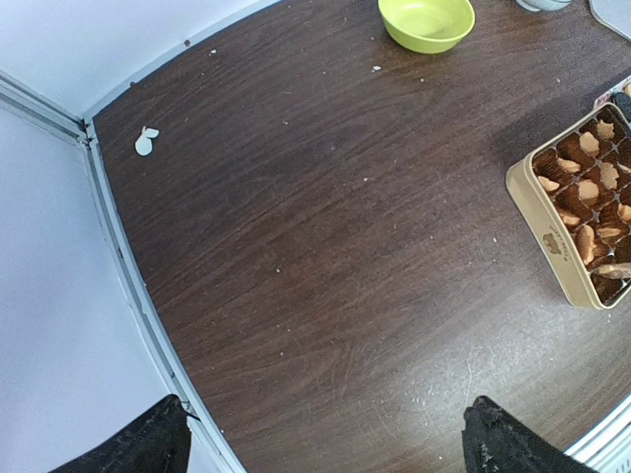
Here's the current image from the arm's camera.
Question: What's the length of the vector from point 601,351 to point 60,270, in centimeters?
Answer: That's roughly 63.3 cm.

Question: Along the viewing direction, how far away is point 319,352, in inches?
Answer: About 12.9 in from the camera.

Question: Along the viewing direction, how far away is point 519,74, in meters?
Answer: Around 0.343 m.

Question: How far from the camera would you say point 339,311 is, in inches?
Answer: I'd estimate 13.0 in.

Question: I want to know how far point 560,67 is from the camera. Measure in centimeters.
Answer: That's 33.8 cm.

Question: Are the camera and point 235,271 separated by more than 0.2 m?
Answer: yes

